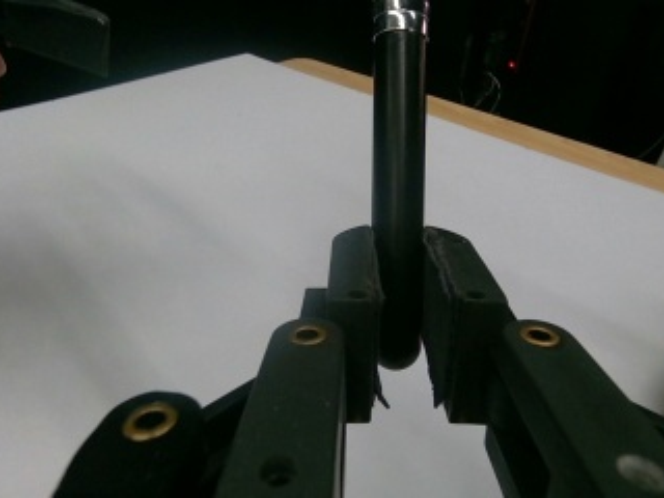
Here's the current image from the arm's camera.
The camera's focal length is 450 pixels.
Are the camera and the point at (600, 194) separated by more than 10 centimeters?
yep
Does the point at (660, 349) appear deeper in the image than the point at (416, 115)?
yep
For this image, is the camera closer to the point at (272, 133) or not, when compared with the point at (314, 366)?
nope
